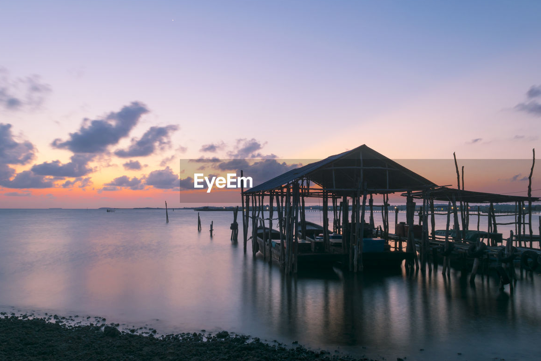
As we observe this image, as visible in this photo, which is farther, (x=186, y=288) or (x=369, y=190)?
(x=369, y=190)

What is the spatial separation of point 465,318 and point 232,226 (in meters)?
27.1

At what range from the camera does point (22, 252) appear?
27985 mm

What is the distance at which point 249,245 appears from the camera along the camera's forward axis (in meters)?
32.7

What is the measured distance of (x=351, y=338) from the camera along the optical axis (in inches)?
346

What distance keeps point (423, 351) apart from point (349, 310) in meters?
3.48

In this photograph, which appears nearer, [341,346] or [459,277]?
[341,346]

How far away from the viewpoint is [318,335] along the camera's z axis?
9054mm

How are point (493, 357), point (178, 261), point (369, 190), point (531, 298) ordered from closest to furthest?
point (493, 357) → point (531, 298) → point (369, 190) → point (178, 261)

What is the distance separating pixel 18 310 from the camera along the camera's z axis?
12.0 metres

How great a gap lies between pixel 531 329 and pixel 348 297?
5.21 metres

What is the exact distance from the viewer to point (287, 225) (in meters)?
16.1

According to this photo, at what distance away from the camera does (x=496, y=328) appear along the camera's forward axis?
9626mm

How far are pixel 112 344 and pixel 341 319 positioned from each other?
599 centimetres

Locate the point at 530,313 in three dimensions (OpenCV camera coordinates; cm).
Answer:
(775, 396, 1099)

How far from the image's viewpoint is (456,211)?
21.6m

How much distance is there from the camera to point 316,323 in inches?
394

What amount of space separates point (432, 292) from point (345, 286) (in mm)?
3197

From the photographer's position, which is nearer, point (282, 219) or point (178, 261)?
point (282, 219)

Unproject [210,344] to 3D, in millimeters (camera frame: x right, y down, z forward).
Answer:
(-1345, 3677, 8217)

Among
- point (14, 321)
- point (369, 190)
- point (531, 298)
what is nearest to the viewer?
point (14, 321)

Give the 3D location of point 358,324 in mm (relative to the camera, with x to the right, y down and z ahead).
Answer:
(2368, 3893, 9949)

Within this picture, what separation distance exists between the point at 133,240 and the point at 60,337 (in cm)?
3172
